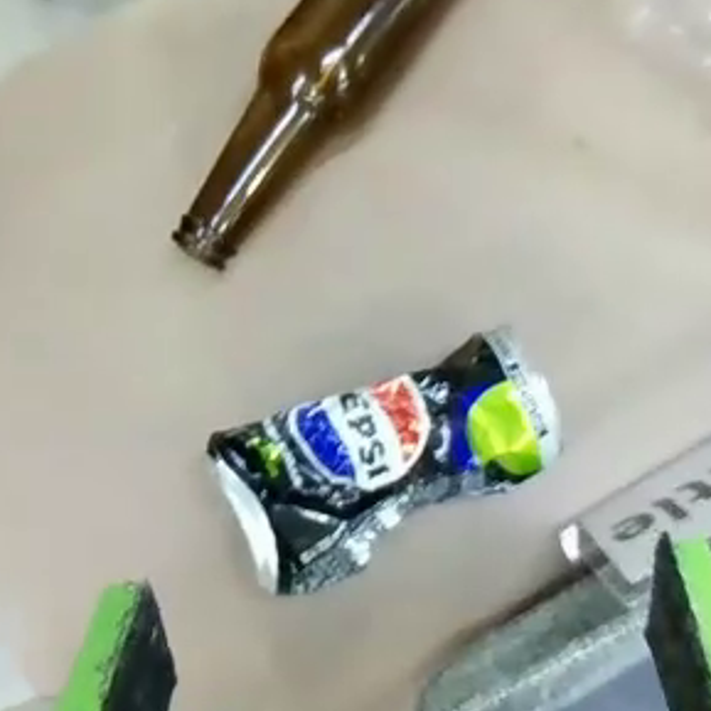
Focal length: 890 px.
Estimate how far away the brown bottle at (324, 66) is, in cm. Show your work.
Actual size ~ 4.6 cm
Edges: (279, 31), (370, 103)
Size in the image = sqrt((370 - 279)**2 + (103 - 31)**2) = 116 px
Distance = focal length * actual size / size in the image = 890 * 4.6 / 116 = 35.3 cm
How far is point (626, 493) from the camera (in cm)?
32.5
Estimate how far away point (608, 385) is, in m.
0.337
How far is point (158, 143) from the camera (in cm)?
39.2
